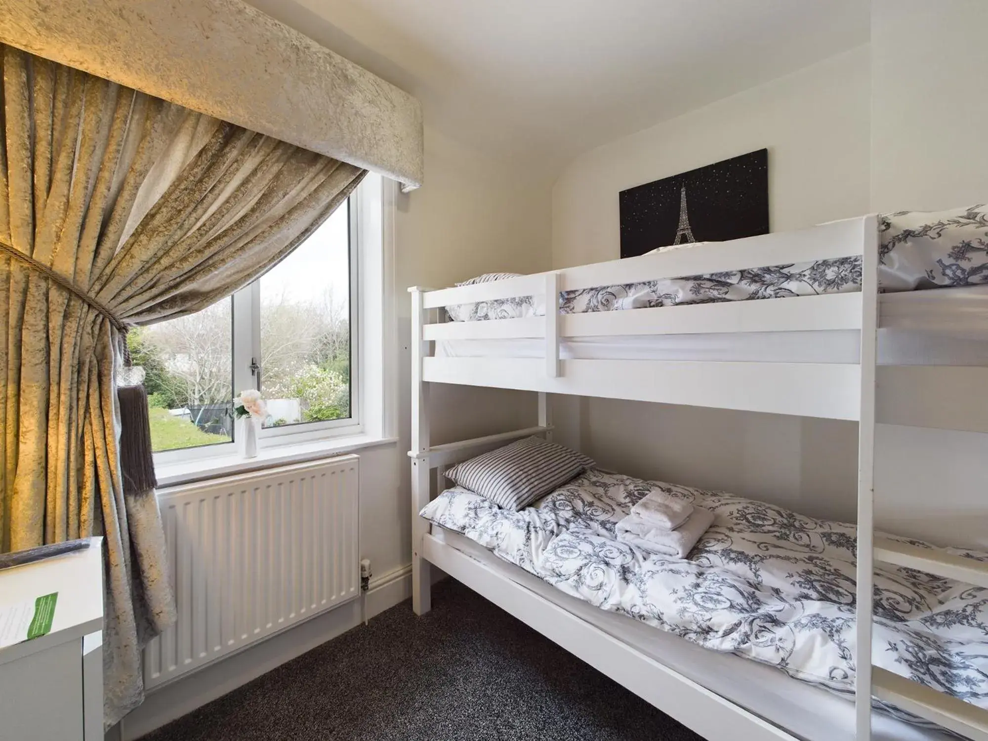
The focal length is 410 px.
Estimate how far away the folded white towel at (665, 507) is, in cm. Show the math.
Endpoints: (639, 501), (685, 521)
Real size ≈ 17.7 cm
Size in pixels = √((685 − 639)² + (521 − 501)²) = 50 px
Distance = focal length × real size / size in pixels = 410 × 17.7 / 50 = 145.1 cm
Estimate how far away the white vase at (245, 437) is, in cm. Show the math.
Endpoints: (247, 416), (247, 458)
Real size ≈ 16.7 cm
Size in pixels = 458 − 416 = 42 px
Distance = focal length × real size / size in pixels = 410 × 16.7 / 42 = 163.0 cm
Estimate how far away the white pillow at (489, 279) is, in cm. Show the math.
Endpoints: (455, 285), (522, 274)
Real size ≈ 29.8 cm
Size in pixels = √((522 − 455)² + (285 − 274)²) = 68 px
Distance = focal length × real size / size in pixels = 410 × 29.8 / 68 = 179.7 cm
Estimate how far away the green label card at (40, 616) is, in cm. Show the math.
Endpoints: (56, 592), (28, 639)
Real size ≈ 9.6 cm
Size in pixels = √((56 − 28)² + (639 − 592)²) = 55 px
Distance = focal length × real size / size in pixels = 410 × 9.6 / 55 = 71.6 cm
